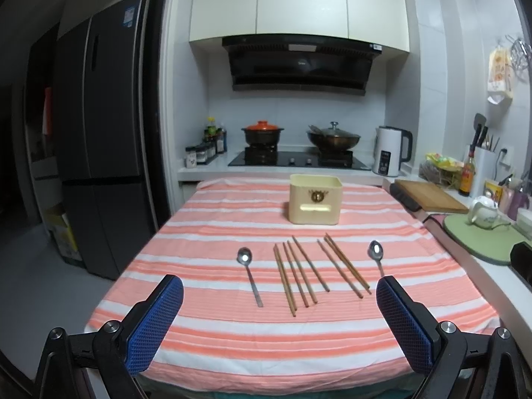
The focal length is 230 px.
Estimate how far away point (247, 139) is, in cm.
128.5
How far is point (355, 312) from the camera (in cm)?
38.5
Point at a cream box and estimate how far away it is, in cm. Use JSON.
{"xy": [315, 203], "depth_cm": 68.4}
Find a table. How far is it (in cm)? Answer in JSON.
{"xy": [243, 341], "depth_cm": 32.6}
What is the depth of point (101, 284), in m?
1.317
